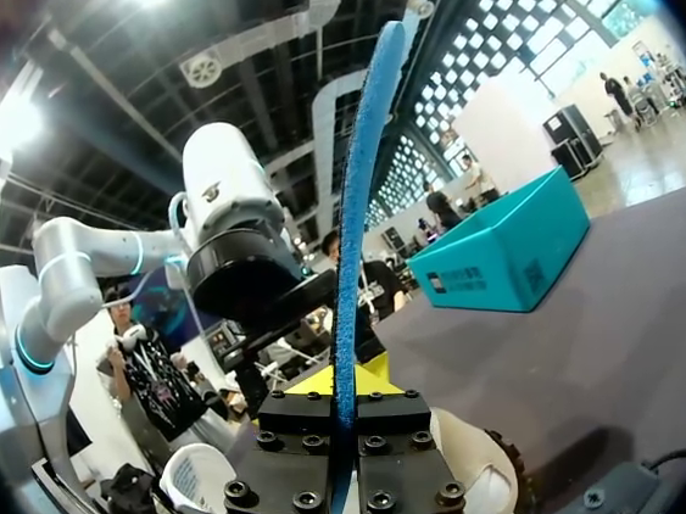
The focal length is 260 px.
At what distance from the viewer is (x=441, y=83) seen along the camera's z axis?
17.776ft

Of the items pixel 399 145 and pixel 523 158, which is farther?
pixel 399 145

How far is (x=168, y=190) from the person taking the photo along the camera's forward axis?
488.2cm

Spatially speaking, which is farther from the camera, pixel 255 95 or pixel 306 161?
pixel 306 161

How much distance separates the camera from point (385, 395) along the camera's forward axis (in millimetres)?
81

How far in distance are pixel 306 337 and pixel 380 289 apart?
124.2 cm

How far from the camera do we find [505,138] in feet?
13.969

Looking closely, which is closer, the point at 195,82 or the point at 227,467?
the point at 227,467

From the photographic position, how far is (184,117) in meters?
4.106

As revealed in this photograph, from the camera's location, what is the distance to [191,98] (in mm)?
3848

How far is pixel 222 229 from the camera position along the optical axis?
0.215 metres

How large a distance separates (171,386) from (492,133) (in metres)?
6.493

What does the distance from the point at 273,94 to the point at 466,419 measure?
20.780 ft

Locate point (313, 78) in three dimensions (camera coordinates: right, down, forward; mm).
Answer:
(-697, -4240, 4986)

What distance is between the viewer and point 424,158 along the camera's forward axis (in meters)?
7.142

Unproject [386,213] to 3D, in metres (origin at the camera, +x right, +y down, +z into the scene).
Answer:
(1.391, -1.386, 8.033)

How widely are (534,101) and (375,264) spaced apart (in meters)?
4.908

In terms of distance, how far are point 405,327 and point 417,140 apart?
7.812m

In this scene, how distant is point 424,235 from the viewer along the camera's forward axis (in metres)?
7.101

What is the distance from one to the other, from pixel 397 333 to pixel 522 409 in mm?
474

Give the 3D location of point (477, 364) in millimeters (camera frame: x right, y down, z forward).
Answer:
(181, 143, 289)

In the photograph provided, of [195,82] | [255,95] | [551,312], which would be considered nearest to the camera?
[551,312]

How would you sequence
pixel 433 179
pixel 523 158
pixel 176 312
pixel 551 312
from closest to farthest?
pixel 551 312, pixel 176 312, pixel 523 158, pixel 433 179
